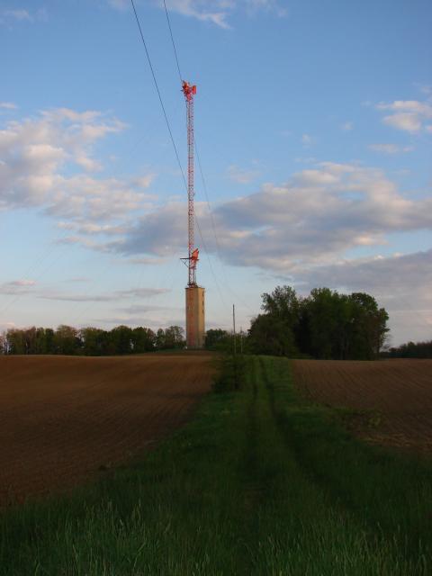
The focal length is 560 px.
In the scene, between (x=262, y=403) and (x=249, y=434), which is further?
(x=262, y=403)

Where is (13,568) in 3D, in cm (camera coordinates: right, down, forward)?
(-170, 235, 473)

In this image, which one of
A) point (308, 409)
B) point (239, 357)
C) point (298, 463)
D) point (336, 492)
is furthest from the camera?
point (239, 357)

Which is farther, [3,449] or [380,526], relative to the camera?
[3,449]

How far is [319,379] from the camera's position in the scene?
48.9 m

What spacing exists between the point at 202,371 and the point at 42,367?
855 inches

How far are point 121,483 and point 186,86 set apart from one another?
243 ft

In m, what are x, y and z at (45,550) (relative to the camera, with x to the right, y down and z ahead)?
(-1.51, 2.33, 4.99)

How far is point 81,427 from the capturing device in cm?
2517

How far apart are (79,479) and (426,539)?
937cm

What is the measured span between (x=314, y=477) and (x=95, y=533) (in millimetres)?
6090

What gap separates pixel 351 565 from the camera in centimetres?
450

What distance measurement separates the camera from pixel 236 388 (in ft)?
128

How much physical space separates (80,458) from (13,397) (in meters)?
28.3

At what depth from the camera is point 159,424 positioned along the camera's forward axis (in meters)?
25.1

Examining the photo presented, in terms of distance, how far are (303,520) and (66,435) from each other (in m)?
18.5

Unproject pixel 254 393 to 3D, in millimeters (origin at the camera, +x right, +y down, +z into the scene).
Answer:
(2445, 6760, 36000)

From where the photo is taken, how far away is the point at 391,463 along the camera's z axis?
11.4 meters

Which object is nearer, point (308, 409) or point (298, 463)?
point (298, 463)

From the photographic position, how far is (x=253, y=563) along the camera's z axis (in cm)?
499

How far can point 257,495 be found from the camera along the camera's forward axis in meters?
9.05

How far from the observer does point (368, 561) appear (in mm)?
4613

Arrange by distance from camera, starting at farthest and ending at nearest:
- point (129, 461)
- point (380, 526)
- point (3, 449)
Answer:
point (3, 449) → point (129, 461) → point (380, 526)
